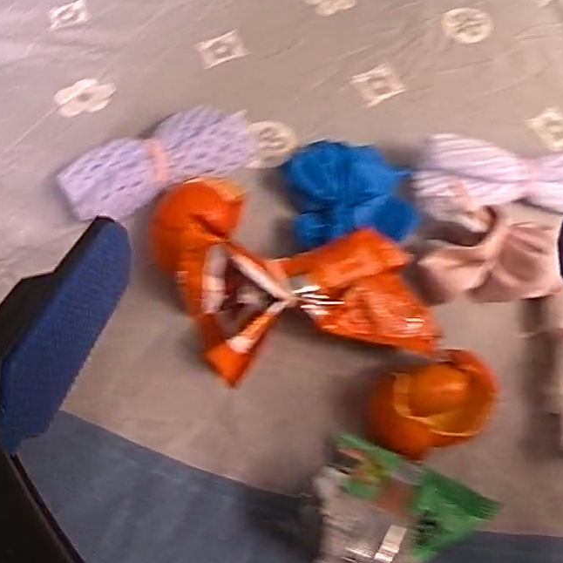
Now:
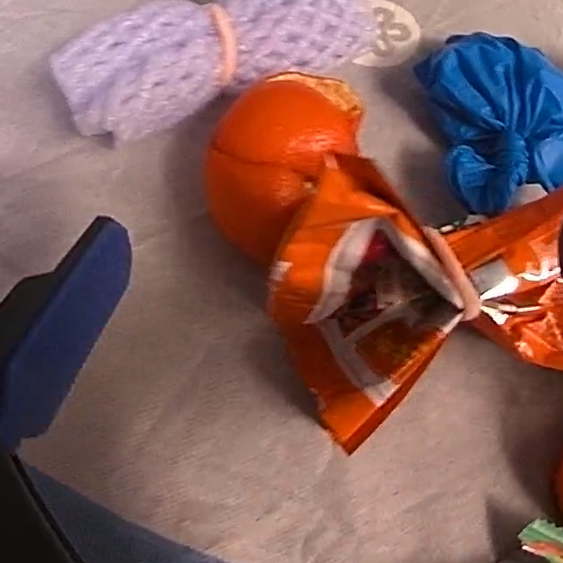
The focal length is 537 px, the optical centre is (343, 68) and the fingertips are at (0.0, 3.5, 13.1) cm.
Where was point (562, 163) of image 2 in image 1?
[365, 220]
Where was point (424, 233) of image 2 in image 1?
[259, 260]
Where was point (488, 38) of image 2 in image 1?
[329, 143]
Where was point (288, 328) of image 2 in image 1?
[200, 319]
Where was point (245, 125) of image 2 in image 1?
[172, 209]
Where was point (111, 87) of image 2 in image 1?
[95, 191]
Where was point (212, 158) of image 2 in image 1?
[155, 229]
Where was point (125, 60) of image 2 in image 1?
[102, 175]
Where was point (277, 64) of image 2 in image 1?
[192, 172]
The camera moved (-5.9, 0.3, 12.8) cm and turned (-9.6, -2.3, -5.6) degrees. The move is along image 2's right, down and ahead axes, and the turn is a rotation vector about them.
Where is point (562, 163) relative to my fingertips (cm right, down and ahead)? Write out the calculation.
In image 1: (365, 220)
Lens distortion: large, but it has little effect on this depth
Corrected for the turn = (365, 220) rotated by (9.6, 2.3, 5.6) degrees = (375, 129)
Disparity in x = 375 - 562 = -187 px
Pixels from centre = 375 - 343 = 32 px
Depth = (focal length × move right - pixels from centre × move ahead) / disparity = (537 × (-5.9) - 32 × 12.8) / (-187) = (-3168.3 - 409.6) / (-187) = -3577.9 / (-187) = 19.1 cm
Right of the camera ≈ 8.4 cm
Down from the camera ≈ 3.6 cm
Offset = (right, down, depth) - fingertips = (8.4, 3.6, 19.1) - (0.0, 3.5, 13.1) = (8.4, 0.1, 6.0) cm
If I closed now, would that point be between the fingertips? no
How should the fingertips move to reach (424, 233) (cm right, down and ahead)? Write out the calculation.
In image 1: (259, 260)
Lens distortion: too large to triangulate
Depth by eye ≈ 12.1 cm
Right of the camera ≈ 1.9 cm
Down from the camera ≈ 3.9 cm
Offset = (right, down, depth) - fingertips = (1.9, 3.9, 12.1) - (0.0, 3.5, 13.1) = (1.9, 0.4, -1.0) cm
If I closed now, would that point be between the fingertips? yes
